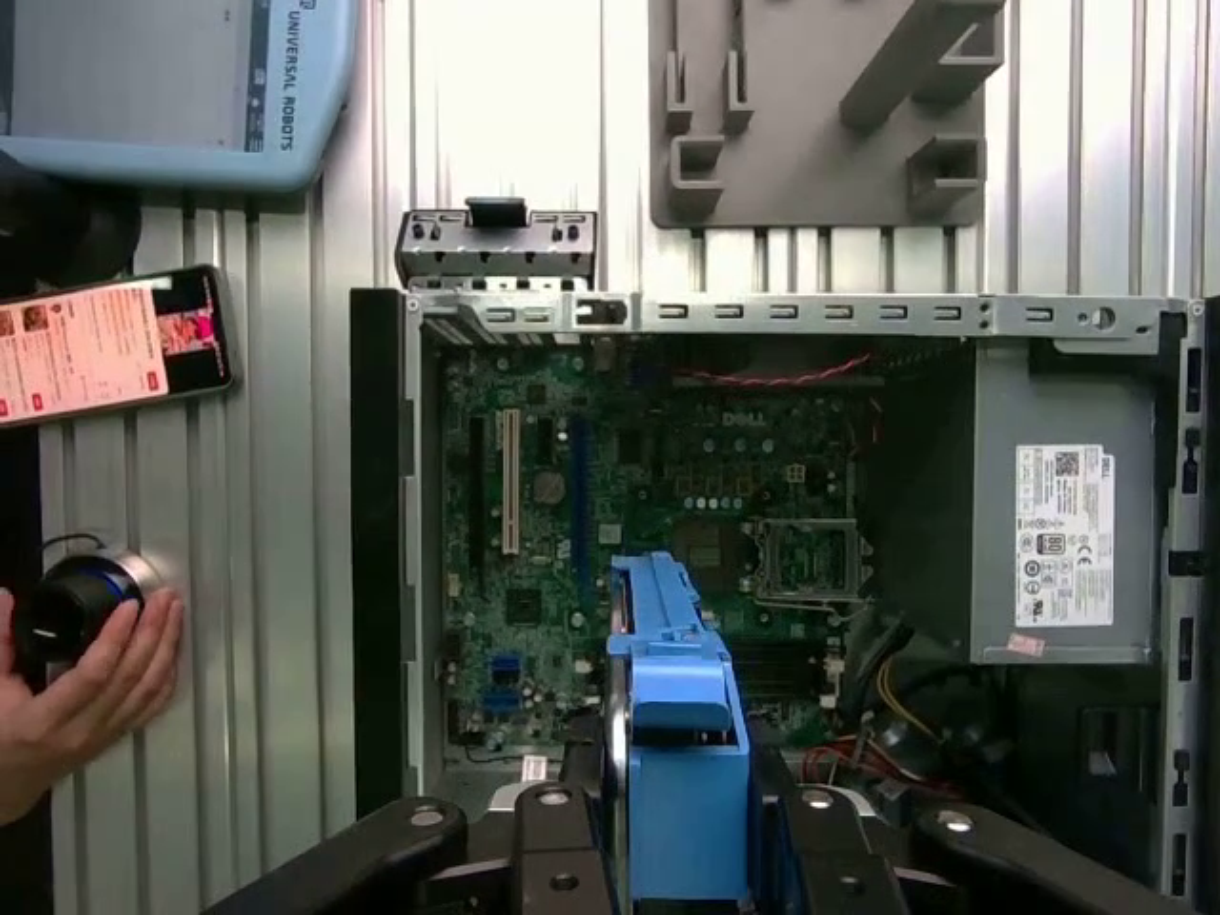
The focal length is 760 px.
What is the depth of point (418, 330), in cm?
30.6
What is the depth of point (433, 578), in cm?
38.9
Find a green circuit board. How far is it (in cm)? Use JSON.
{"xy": [582, 462], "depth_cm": 45.8}
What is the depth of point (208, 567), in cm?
47.6
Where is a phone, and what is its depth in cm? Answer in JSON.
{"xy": [117, 344], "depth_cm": 46.1}
